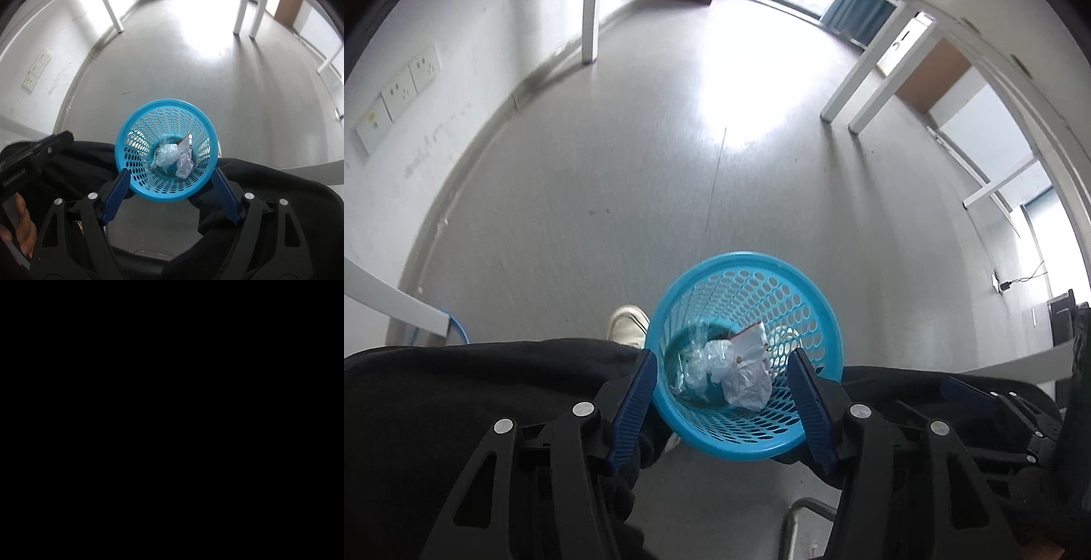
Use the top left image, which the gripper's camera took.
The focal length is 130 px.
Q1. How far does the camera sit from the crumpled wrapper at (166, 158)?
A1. 47.2 centimeters

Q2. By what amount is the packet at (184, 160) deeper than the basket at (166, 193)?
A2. 12.4 centimeters

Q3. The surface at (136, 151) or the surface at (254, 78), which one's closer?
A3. the surface at (136, 151)

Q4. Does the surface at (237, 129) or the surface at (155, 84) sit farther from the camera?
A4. the surface at (155, 84)

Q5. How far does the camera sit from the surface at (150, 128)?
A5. 46.1 centimeters

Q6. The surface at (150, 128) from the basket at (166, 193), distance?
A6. 23.5 centimeters

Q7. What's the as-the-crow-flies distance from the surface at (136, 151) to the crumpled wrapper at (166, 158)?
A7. 10.8 centimeters

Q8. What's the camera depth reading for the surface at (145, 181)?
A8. 38.9 centimeters

